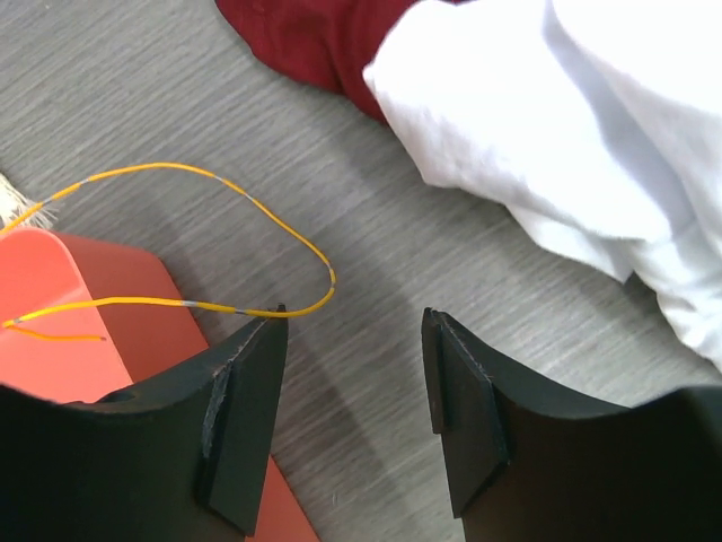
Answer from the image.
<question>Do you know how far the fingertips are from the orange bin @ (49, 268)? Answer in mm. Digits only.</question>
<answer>111</answer>
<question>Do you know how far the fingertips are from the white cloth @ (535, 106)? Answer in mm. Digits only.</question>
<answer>85</answer>
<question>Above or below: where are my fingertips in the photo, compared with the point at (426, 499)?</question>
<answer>above</answer>
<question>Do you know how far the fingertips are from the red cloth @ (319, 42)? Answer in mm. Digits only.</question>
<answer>103</answer>
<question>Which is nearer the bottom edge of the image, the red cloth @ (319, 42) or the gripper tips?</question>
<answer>the gripper tips</answer>
